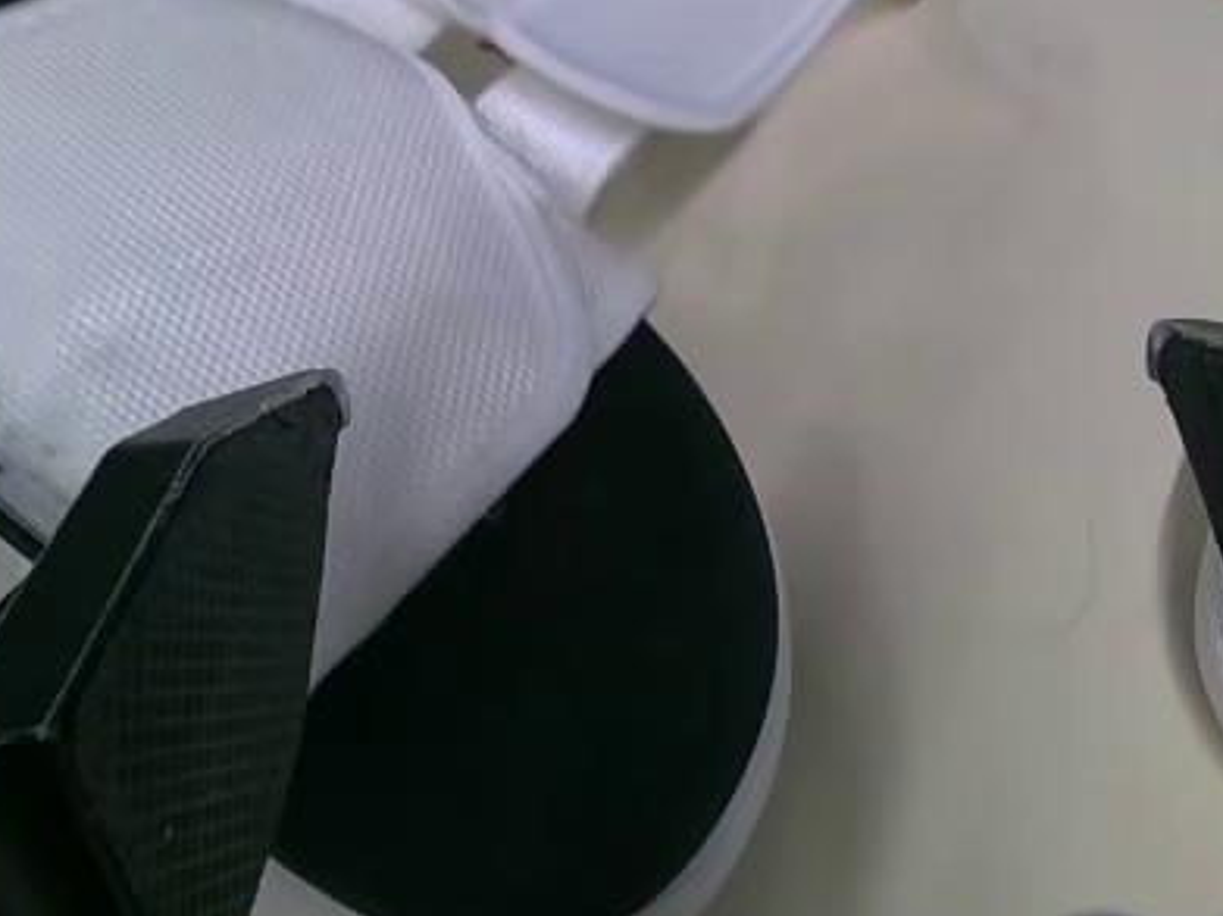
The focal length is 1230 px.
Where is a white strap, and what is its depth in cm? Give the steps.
Position in the image: (564, 135)
Edge pixels: (492, 86), (613, 175)
Size in the image = √((613 - 492)² + (175 - 86)²) = 150 px
Real size ≈ 2.3 cm
Distance = focal length · real size / size in the image = 1230 · 2.3 / 150 = 18.9 cm
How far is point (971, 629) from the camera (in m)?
0.178
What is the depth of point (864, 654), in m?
0.173
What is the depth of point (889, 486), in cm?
19.5
